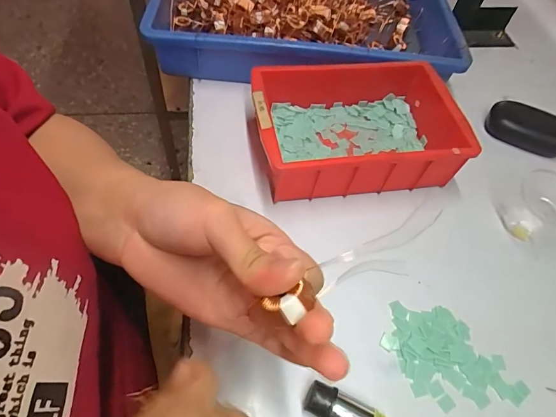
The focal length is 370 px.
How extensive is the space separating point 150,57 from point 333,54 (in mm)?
564

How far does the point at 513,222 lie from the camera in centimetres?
37.6

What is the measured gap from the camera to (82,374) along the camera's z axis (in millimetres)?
201

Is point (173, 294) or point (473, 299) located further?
point (473, 299)

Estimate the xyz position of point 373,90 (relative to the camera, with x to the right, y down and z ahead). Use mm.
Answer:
(108, -134, 419)

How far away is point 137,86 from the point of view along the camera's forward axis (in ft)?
4.880

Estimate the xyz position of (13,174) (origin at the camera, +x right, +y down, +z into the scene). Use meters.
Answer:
(-0.144, -0.019, 0.196)

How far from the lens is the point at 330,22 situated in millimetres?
451

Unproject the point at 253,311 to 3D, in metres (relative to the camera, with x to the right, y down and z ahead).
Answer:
(-0.014, 0.057, 0.201)

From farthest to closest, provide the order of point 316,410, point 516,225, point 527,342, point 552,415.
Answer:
1. point 516,225
2. point 527,342
3. point 552,415
4. point 316,410

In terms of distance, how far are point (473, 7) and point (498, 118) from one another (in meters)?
0.210

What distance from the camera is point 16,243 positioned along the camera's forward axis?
0.182 meters

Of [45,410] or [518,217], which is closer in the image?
[45,410]

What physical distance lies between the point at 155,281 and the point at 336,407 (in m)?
0.153

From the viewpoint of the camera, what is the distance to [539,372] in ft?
0.973

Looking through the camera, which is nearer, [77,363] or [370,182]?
[77,363]

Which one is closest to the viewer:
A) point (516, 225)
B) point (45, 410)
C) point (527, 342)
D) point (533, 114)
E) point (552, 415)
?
point (45, 410)

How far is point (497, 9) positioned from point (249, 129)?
424 mm

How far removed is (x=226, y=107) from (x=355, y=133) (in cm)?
15.4

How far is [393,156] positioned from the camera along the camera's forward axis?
0.324 meters

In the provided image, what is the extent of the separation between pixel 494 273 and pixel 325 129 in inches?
8.63

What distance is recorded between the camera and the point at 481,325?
314 millimetres

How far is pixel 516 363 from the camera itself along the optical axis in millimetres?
299
